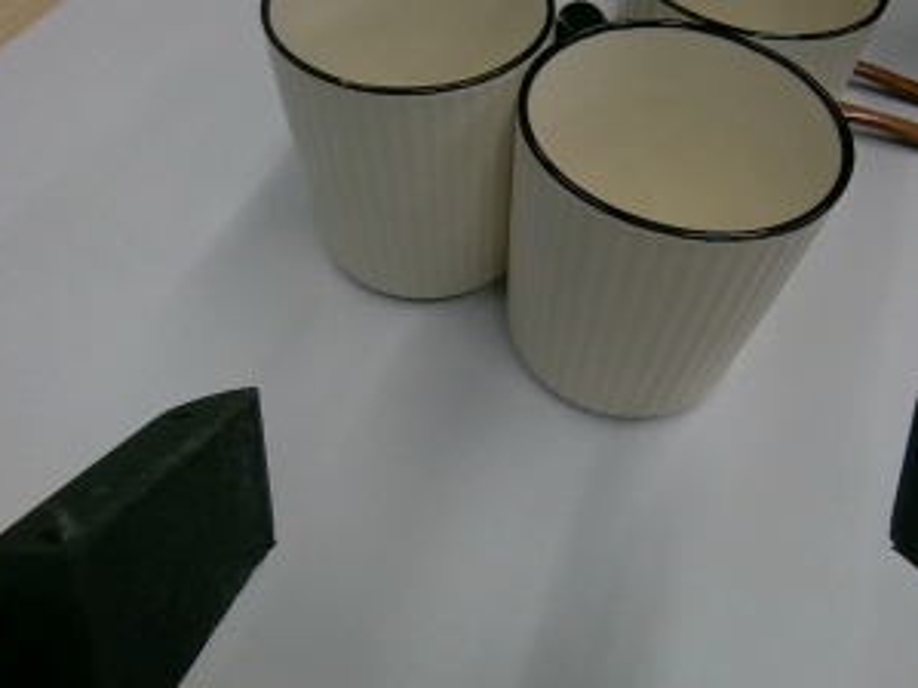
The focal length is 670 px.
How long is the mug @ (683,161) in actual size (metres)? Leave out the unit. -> 0.120
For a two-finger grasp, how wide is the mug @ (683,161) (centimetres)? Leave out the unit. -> 7.9
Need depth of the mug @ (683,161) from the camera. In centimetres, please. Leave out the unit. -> 23.2
